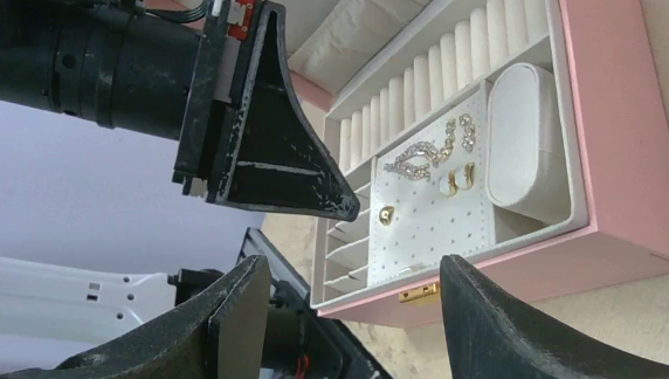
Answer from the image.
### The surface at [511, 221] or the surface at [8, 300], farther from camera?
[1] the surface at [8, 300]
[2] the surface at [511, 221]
1

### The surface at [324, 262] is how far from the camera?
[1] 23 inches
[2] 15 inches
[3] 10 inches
2

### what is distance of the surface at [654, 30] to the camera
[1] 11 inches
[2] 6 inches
1

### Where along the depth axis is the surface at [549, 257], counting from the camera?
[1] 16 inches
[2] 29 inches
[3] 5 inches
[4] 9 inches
4

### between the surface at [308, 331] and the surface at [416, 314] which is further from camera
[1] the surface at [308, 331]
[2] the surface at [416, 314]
1

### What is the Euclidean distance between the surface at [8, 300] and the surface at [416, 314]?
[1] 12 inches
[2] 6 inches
1

